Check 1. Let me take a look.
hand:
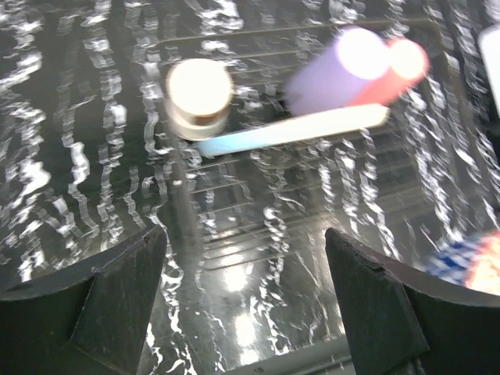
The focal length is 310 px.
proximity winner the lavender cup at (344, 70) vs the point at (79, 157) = the lavender cup at (344, 70)
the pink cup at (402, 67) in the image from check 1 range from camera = 0.38 metres
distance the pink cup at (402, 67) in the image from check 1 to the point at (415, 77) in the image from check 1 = 0.02 metres
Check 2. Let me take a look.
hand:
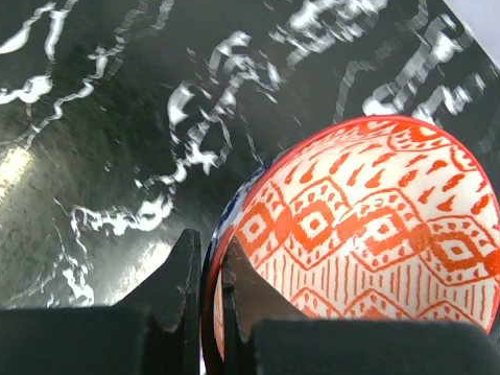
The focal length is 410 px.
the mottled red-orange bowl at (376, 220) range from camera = 0.17 metres
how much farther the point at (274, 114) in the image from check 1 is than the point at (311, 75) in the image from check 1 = 0.08 metres
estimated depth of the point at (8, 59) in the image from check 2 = 0.23 metres
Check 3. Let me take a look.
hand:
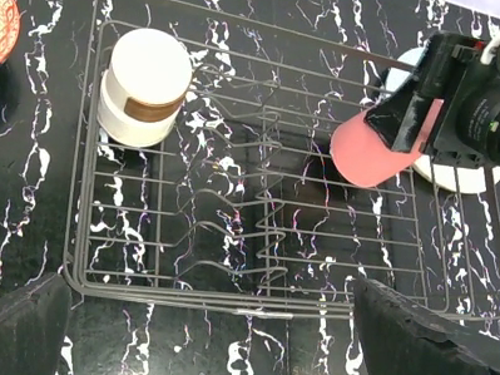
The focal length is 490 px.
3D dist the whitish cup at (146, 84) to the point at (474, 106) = 0.25 metres
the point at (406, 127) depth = 0.43 metres
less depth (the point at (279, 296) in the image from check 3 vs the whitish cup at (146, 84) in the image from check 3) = the whitish cup at (146, 84) in the image from check 3
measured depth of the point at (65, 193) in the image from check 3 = 0.44 metres
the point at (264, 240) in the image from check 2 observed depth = 0.16 metres
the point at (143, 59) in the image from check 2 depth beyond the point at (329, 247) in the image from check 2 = 0.08 metres
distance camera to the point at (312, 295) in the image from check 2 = 0.17 metres
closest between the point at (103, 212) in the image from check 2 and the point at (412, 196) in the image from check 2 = the point at (412, 196) in the image from check 2
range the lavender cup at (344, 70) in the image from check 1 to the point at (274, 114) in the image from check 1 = 0.15 metres
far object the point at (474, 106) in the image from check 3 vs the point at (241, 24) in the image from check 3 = the point at (241, 24) in the image from check 3
